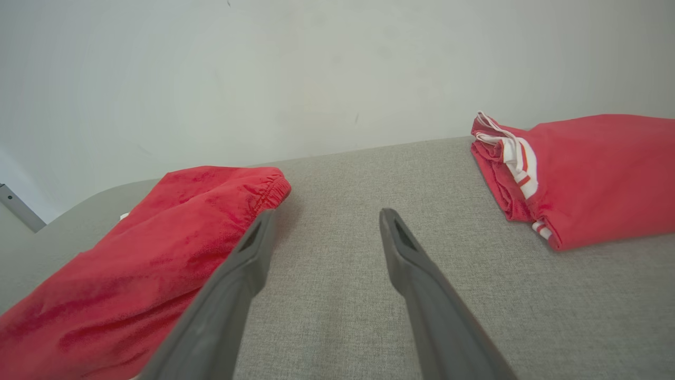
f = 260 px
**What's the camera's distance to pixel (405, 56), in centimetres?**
about 42.6 centimetres

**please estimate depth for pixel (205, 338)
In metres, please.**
about 0.058 metres

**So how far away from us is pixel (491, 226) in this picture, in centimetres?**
about 19.0 centimetres

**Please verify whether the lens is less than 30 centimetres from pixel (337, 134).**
no

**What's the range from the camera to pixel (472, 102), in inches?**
about 17.4 inches

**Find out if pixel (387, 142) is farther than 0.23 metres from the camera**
yes

